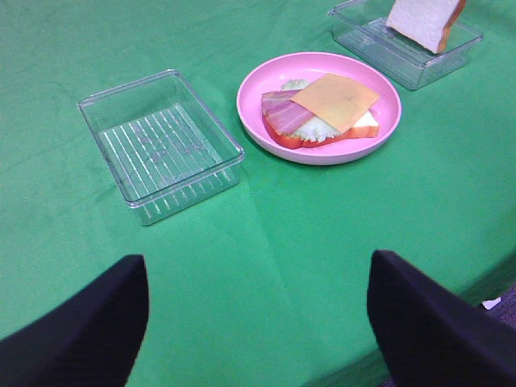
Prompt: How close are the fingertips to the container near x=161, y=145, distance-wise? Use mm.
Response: approximately 413 mm

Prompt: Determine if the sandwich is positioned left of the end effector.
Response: no

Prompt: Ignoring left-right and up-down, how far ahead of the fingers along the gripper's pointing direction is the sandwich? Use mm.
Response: approximately 391 mm

